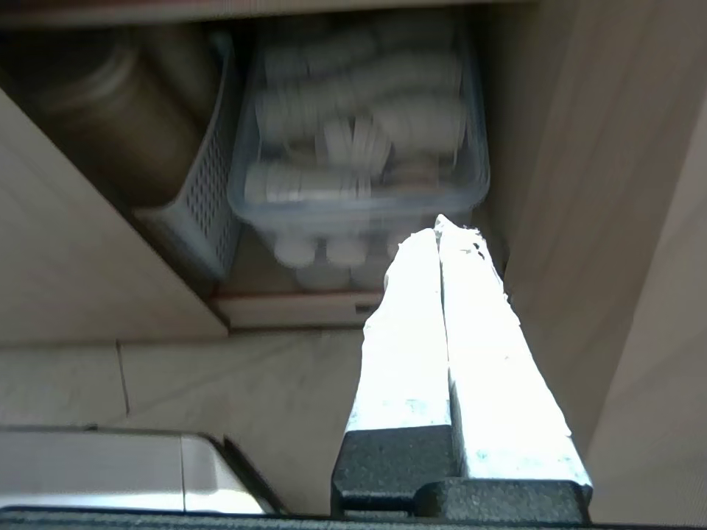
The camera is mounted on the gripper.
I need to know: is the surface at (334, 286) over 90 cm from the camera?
Nope.
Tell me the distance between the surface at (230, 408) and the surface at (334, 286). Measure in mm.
253 mm.
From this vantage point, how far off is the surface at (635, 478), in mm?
278 mm.
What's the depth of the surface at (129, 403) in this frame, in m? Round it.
0.79 m.
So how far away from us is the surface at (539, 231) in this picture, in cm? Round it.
42 cm.
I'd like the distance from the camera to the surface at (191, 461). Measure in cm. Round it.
47 cm.
